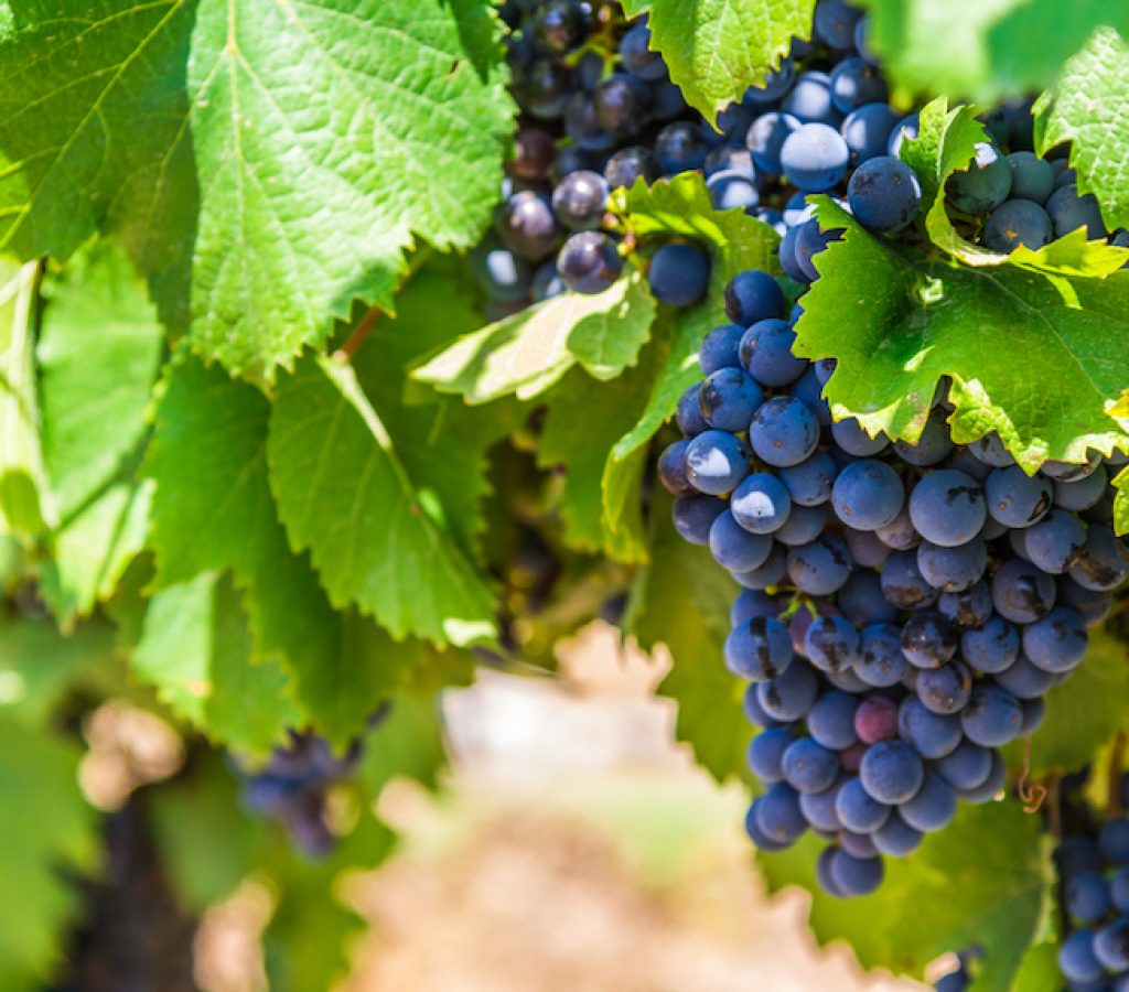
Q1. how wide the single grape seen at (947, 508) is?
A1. 1.4 cm

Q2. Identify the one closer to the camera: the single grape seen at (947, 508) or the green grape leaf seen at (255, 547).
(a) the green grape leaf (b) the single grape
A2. b

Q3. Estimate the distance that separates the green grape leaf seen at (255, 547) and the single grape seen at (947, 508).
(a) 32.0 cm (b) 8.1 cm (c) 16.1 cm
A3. c

